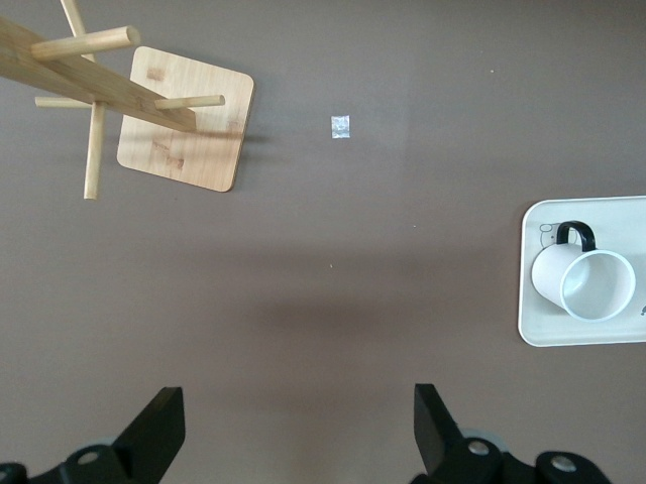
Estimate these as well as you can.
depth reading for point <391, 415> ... 61.0 cm.
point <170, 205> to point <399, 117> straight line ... 34.3 cm.
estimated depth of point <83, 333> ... 58.6 cm.
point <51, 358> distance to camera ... 59.3 cm.
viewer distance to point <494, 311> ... 58.2 cm.
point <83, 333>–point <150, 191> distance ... 24.4 cm.
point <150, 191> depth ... 55.0 cm.
